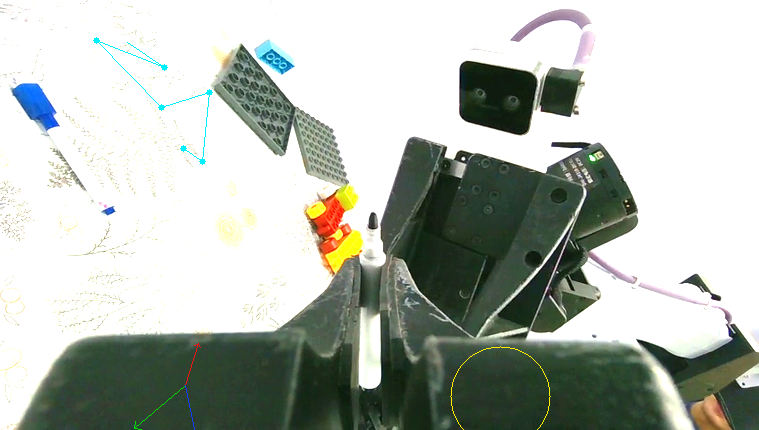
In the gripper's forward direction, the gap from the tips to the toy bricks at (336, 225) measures 28 centimeters.
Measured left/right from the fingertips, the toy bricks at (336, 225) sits 6 centimeters to the left.
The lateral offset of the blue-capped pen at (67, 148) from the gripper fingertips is 23 centimeters to the left.
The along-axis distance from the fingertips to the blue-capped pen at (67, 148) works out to 14 centimeters.
